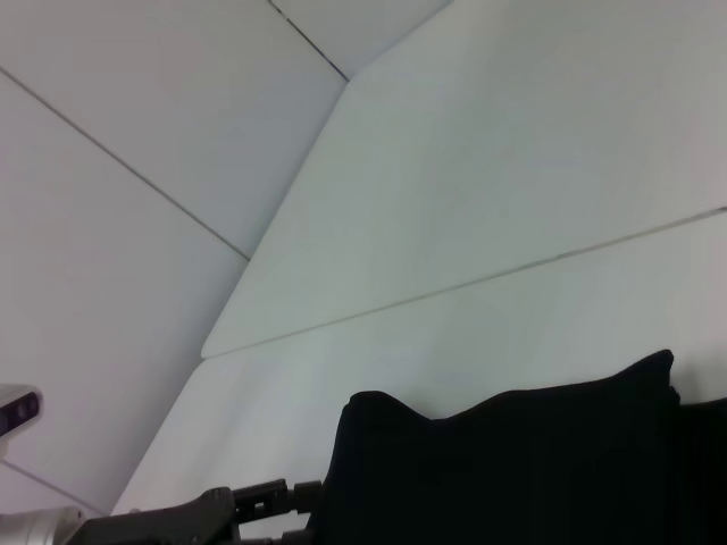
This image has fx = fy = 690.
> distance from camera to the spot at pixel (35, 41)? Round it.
86 cm
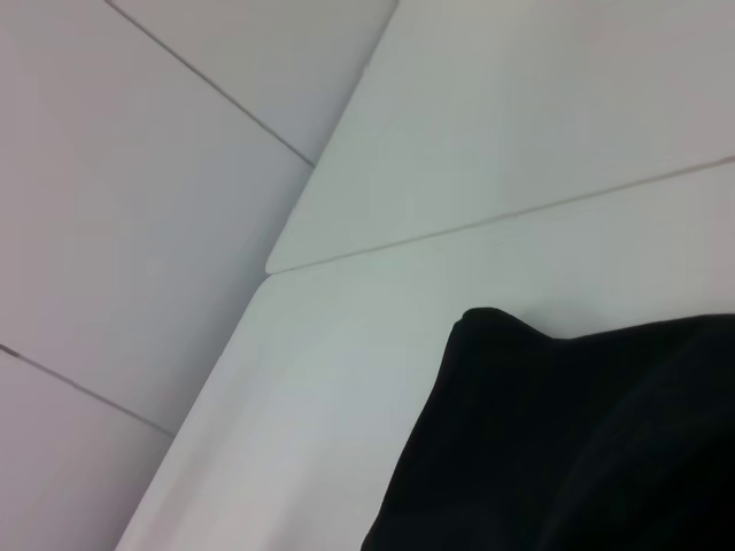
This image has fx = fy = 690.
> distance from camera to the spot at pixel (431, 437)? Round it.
42 cm
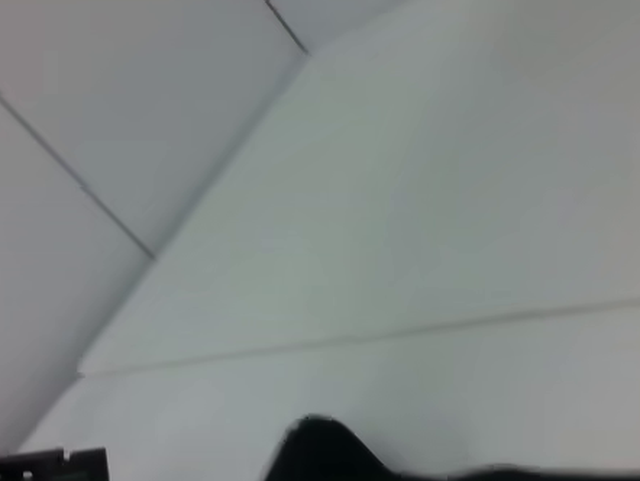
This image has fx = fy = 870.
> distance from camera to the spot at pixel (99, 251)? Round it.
97 cm
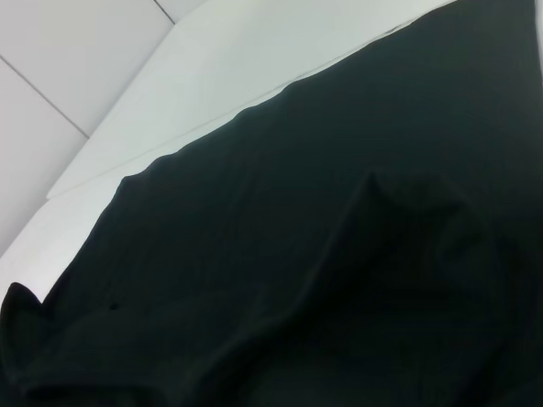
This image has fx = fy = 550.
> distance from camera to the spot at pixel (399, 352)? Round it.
27 cm
